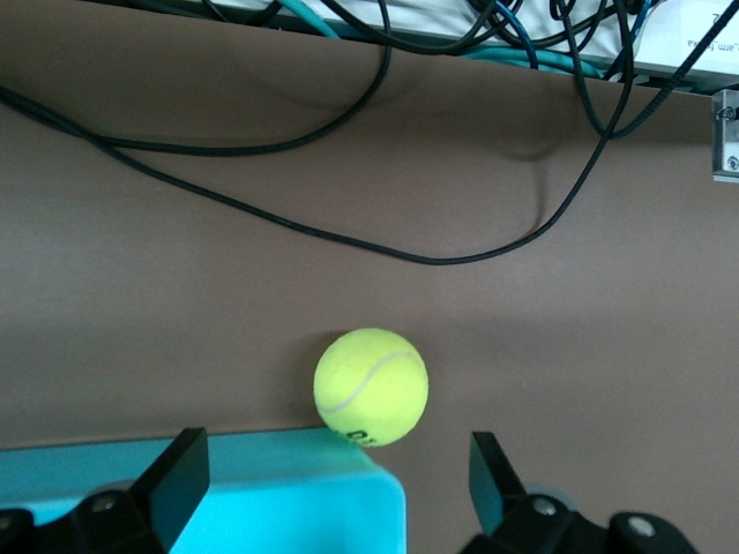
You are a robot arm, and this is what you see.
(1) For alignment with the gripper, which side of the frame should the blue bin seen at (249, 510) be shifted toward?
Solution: right
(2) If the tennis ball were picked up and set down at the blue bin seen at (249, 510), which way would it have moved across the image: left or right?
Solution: left
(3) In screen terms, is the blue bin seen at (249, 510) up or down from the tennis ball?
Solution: down
